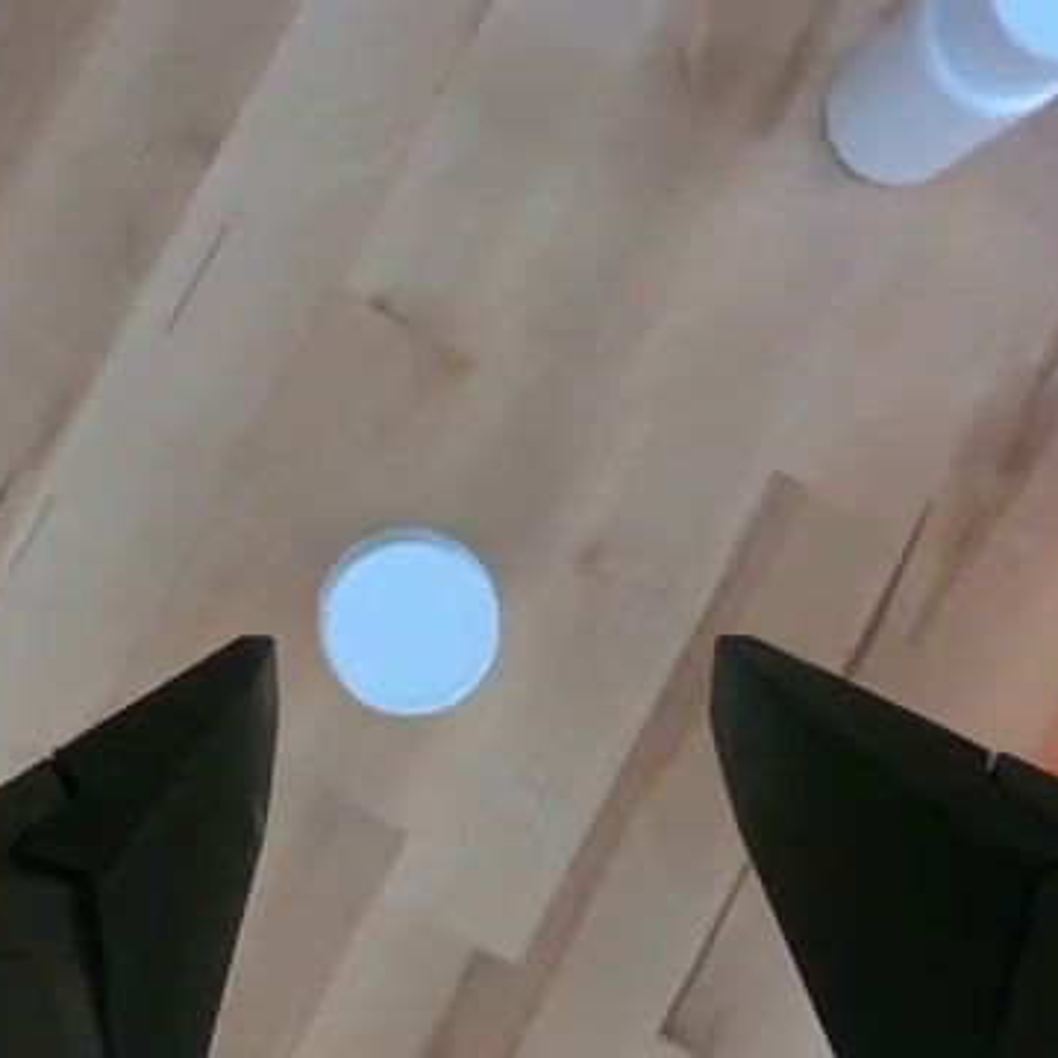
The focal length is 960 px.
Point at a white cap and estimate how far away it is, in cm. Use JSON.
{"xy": [409, 598], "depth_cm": 19.5}
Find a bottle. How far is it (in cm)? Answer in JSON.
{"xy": [971, 60], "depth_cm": 21.1}
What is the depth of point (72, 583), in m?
0.267
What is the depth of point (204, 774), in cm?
7.7
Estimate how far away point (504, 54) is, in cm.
26.9
